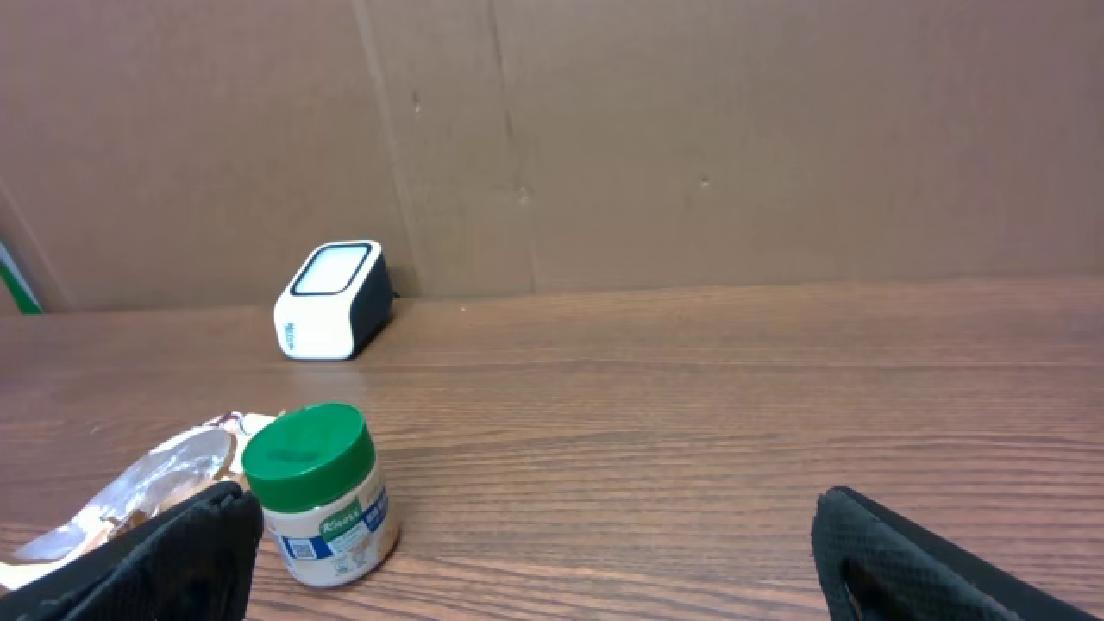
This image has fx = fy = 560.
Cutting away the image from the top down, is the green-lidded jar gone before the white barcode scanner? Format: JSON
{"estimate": "no"}
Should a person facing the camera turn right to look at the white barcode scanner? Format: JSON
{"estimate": "yes"}
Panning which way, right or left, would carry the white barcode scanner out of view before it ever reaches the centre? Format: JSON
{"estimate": "right"}
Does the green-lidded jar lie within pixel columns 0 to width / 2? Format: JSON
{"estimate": "yes"}
